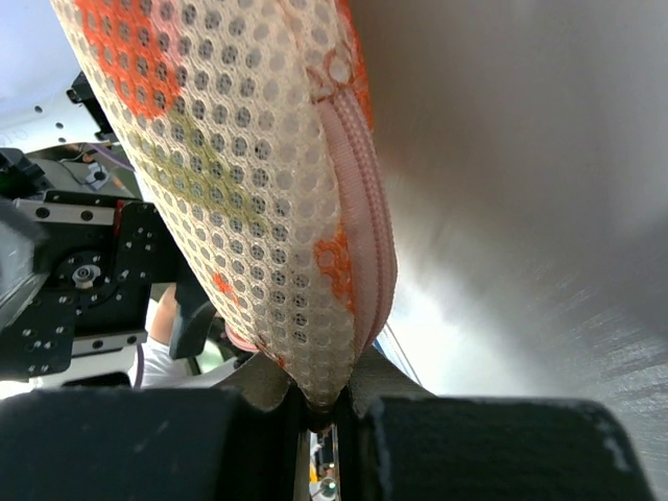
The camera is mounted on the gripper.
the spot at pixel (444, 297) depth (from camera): 0.145 meters.
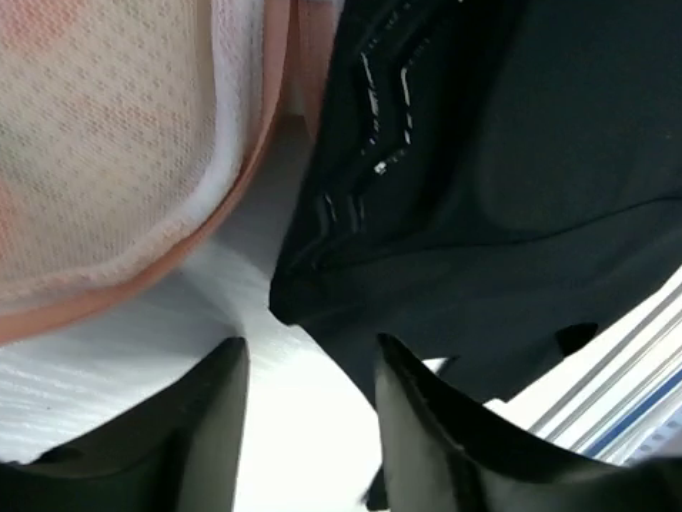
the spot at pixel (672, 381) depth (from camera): 0.292 meters.
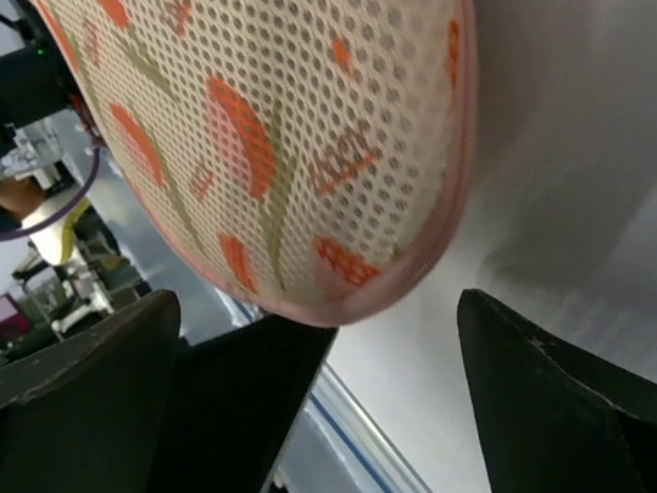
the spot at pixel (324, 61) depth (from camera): 0.095 meters.
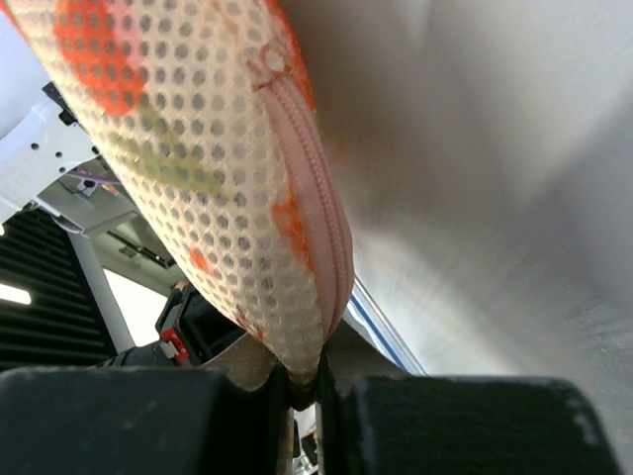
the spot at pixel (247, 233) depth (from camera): 0.073 meters.
